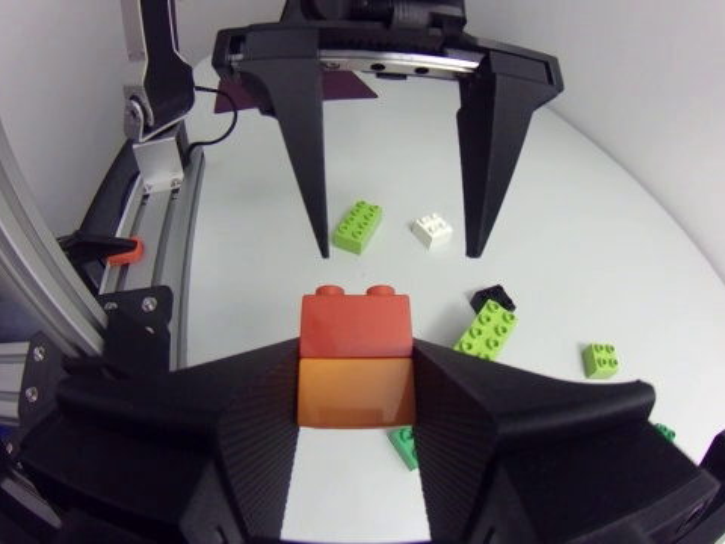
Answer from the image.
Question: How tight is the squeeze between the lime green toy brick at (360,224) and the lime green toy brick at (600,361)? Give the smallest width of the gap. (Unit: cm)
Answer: 25

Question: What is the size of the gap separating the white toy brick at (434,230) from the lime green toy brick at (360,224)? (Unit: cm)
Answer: 4

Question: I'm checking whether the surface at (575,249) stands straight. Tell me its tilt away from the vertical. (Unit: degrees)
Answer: 90

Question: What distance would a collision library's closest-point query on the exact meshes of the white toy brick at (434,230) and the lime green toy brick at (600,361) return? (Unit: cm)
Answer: 19

